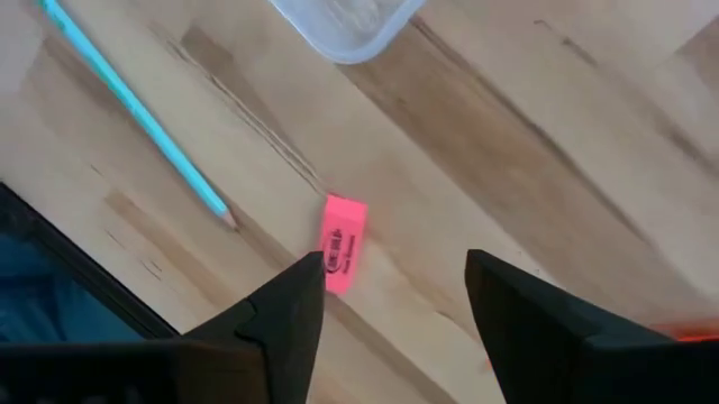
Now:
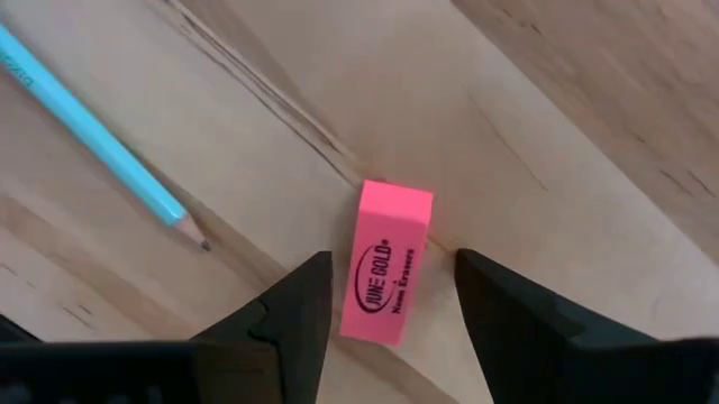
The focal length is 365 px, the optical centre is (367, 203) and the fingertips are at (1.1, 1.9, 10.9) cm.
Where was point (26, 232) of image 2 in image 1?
[128, 215]
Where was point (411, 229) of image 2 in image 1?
[354, 224]
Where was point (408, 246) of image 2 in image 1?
[351, 233]
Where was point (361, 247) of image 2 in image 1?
[325, 232]
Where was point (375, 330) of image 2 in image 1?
[333, 284]
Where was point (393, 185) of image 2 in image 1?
[344, 199]
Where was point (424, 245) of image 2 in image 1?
[361, 233]
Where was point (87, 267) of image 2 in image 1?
[162, 240]
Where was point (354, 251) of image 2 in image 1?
[322, 235]
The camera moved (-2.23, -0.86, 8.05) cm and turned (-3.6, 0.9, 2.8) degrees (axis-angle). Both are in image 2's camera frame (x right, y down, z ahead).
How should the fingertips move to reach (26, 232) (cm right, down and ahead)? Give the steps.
Same point in image 1: (128, 215)
Lens distortion: small
Without the rotation = (128, 215) rotated by (3.6, -0.9, -2.8) degrees = (120, 204)
Shift in x = 120 - 26 = 94 px
Pixels from centre = 120 - 367 = -247 px
Depth = (focal length * move right - pixels from centre * move ahead) / shift = (365 * (-2.23) - (-247) * 8.05) / 94 = (-813.95 - (-1988.35)) / 94 = 1174.4 / 94 = 12.5 cm
Right of the camera = (x - centre x) * depth / focal length = (26 - 367) * 12.5 / 365 = -11.7 cm
Down from the camera = (y - centre y) * depth / focal length = (232 - 203) * 12.5 / 365 = 1.0 cm
Offset = (right, down, depth) - fingertips = (-11.7, 1.0, 12.5) - (1.1, 1.9, 10.9) = (-12.8, -0.9, 1.6) cm
Would the fingertips close on that exact spot? no
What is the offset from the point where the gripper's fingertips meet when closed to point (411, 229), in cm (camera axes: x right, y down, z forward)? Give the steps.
Same point in image 1: (354, 224)
Lens distortion: small
Without the rotation = (354, 224) rotated by (3.6, -0.9, -2.8) degrees = (349, 202)
Shift in x = 349 - 411 = -62 px
Pixels from centre = 349 - 367 = -18 px
Depth = (focal length * move right - pixels from centre * move ahead) / shift = (365 * (-2.23) - (-18) * 8.05) / (-62) = (-813.95 - (-144.9)) / (-62) = -669.05 / (-62) = 10.8 cm
Right of the camera = (x - centre x) * depth / focal length = (411 - 367) * 10.8 / 365 = 1.3 cm
Down from the camera = (y - centre y) * depth / focal length = (229 - 203) * 10.8 / 365 = 0.8 cm
Offset = (right, down, depth) - fingertips = (1.3, 0.8, 10.8) - (1.1, 1.9, 10.9) = (0.2, -1.1, -0.1) cm
Would the fingertips close on that exact spot? maybe
